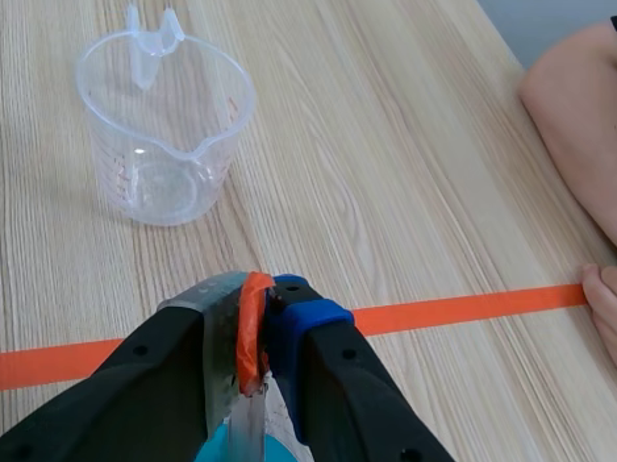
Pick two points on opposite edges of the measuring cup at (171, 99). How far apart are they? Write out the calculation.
Actual span ~ 10.7 cm
Edge pixels: (101, 186), (215, 46)
Span in the image = sqrt((215 - 101)**2 + (186 - 46)**2) = 181 px
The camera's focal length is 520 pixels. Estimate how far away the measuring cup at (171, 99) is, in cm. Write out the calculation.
Distance from the camera = focal length * actual span / span in the image = 520 * 10.7 / 181 = 30.7 cm
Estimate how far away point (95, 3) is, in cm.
42.2
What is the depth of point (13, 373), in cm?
25.8
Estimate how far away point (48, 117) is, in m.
0.35
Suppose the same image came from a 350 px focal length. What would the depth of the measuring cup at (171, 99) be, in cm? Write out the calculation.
Distance from the camera = focal length * actual span / span in the image = 350 * 10.7 / 181 = 20.7 cm
